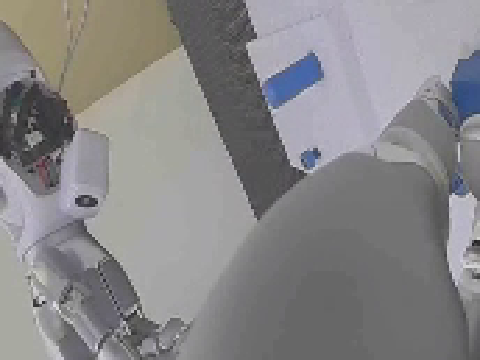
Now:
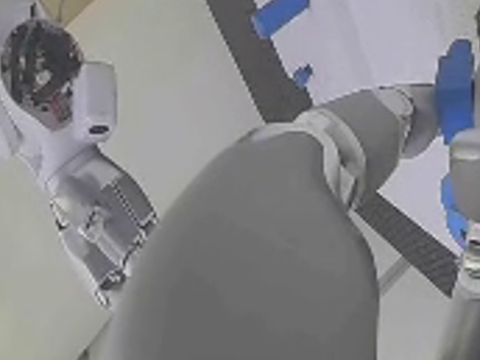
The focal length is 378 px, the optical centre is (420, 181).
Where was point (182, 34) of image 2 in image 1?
[180, 145]
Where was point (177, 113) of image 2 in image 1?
[171, 223]
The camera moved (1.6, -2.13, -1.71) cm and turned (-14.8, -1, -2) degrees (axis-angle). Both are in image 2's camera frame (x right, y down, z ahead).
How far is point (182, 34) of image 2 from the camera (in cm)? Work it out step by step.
In image 1: (180, 145)
Lens distortion: too large to triangulate
Depth by eye ≈ 120.8 cm
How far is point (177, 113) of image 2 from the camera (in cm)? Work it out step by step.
In image 1: (171, 223)
Lens distortion: too large to triangulate
Depth by eye ≈ 127.5 cm
